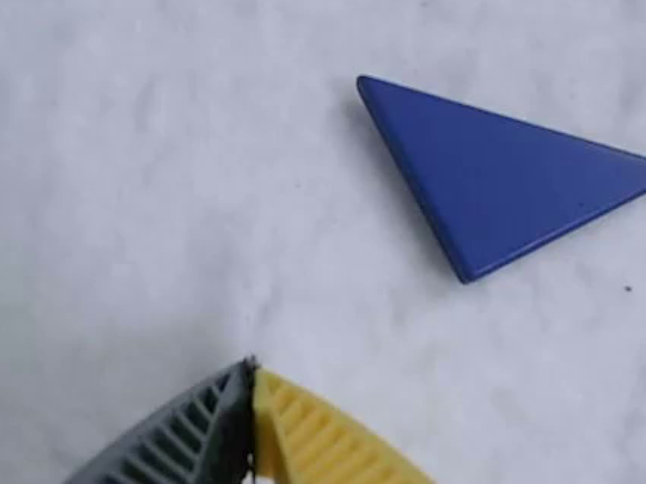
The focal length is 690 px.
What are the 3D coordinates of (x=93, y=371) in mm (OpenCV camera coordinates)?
(-46, 26, 137)

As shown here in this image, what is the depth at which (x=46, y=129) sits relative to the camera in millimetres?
146

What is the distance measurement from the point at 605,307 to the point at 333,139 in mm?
63

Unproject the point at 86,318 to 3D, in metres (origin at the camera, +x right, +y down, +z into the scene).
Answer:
(-0.049, 0.016, 0.139)

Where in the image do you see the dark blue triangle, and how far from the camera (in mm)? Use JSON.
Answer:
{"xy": [507, 179], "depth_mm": 133}

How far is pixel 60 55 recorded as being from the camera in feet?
0.489

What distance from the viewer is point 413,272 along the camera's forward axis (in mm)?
139

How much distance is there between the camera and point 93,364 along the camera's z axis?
0.451 feet

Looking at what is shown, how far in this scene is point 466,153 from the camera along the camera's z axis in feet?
0.439

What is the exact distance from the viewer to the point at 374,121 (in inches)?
5.48

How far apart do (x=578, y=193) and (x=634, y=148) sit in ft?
0.064

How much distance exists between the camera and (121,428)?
135 millimetres

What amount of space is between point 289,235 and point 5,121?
0.218 ft

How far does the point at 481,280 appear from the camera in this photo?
13.8cm

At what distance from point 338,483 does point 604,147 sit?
82 mm
